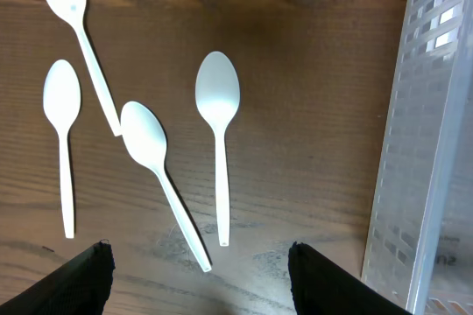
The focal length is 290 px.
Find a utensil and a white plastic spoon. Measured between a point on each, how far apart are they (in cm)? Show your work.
Utensil: pixel (217, 87), depth ≈ 24.1 cm
White plastic spoon: pixel (61, 87), depth ≈ 26.1 cm
Gap in the image plane ≈ 14.2 cm
Depth gap = 26.1 - 24.1 = 2.0 cm
Distance = sqrt(gap in the image plane^2 + depth gap^2) = sqrt(14.2^2 + 2.0^2) = 14.3 cm
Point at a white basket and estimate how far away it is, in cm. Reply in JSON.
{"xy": [420, 255], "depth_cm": 15.3}
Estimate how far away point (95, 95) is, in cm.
25.9
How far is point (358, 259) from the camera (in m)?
0.243
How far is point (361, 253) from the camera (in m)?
0.242
